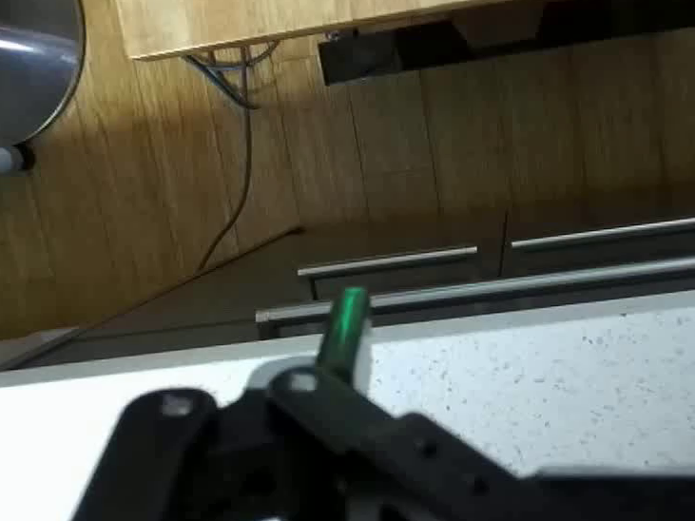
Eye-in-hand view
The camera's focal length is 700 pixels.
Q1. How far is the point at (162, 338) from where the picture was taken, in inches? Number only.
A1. 21.3

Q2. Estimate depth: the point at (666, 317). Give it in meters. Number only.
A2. 0.374

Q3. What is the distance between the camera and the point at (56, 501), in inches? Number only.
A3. 19.2

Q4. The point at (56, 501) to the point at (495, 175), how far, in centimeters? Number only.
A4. 91.4

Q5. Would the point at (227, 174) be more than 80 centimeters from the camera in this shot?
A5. yep

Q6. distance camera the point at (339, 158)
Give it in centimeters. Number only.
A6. 128.5

